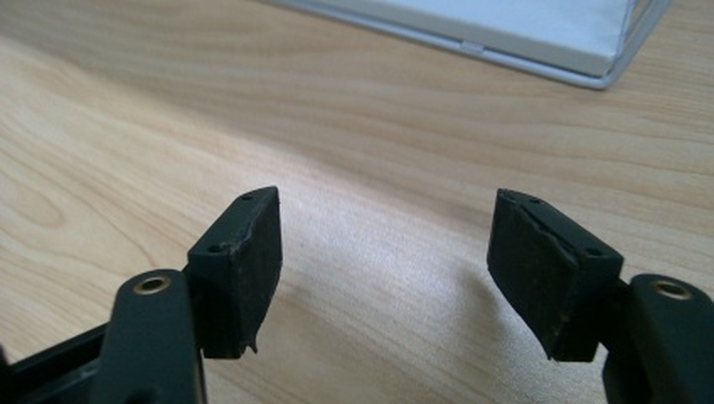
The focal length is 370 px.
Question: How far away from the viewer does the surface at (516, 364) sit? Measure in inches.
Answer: 3.9 in or so.

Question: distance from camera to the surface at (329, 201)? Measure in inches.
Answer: The camera is 5.1 in from the surface at (329, 201).

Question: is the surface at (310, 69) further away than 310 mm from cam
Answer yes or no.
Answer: No

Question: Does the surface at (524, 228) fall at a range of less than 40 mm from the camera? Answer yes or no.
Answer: No

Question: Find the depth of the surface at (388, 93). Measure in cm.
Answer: Its depth is about 15.8 cm.

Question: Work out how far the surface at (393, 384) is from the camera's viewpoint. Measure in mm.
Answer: 97 mm, roughly.

